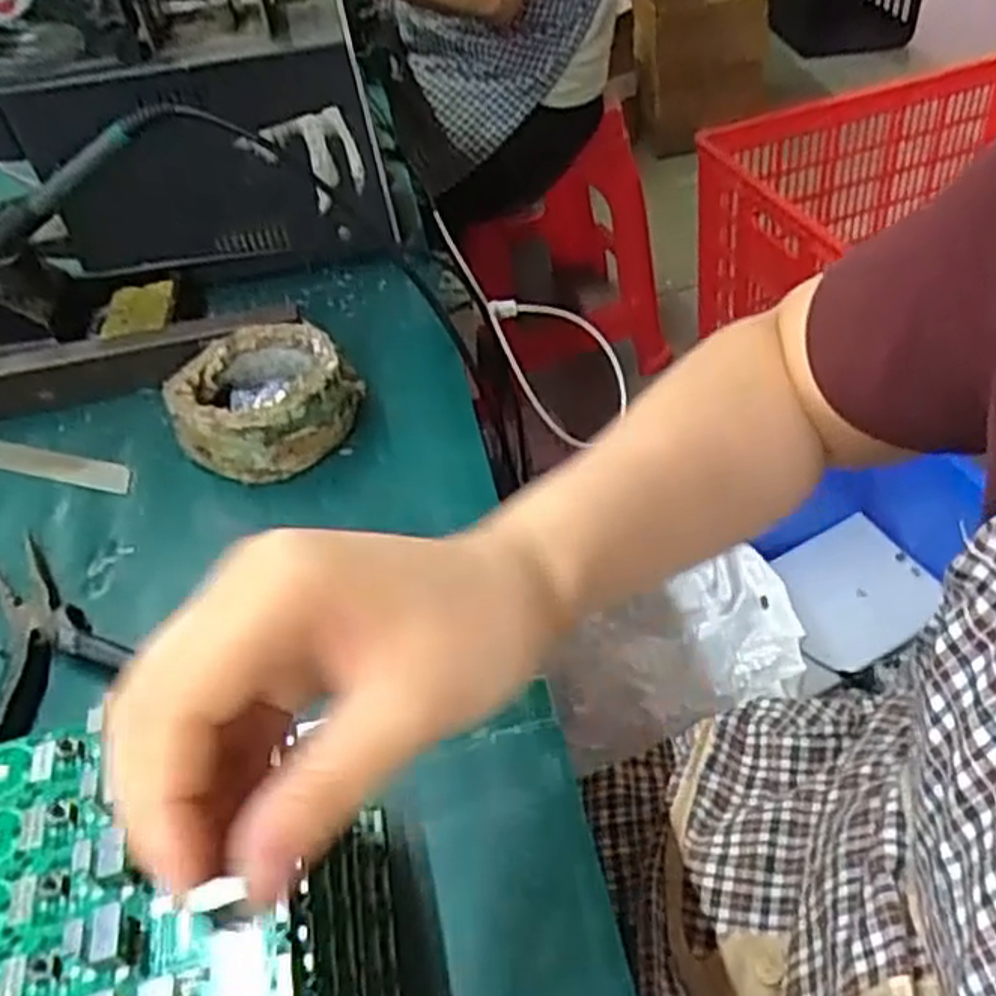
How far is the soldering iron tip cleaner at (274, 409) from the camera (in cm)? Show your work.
Endpoints: (161, 394), (365, 394)
Real size ≈ 10.6 cm
Apparent size = 365 − 161 = 204 px
Focal length ≈ 940 px
Depth = focal length × real size / apparent size = 940 × 10.6 / 204 = 48.8 cm
